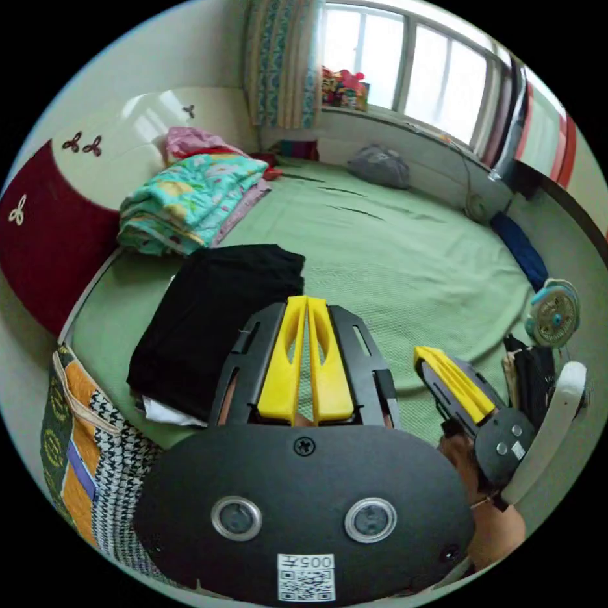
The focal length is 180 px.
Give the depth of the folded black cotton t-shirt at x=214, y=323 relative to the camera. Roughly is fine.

317 millimeters.

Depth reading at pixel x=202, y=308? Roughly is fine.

325 millimeters.

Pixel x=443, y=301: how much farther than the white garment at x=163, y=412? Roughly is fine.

217 millimeters.

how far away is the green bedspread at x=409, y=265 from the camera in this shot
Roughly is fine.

526 millimeters.

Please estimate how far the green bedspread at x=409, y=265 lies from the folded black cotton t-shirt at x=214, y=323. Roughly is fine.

574 millimeters.

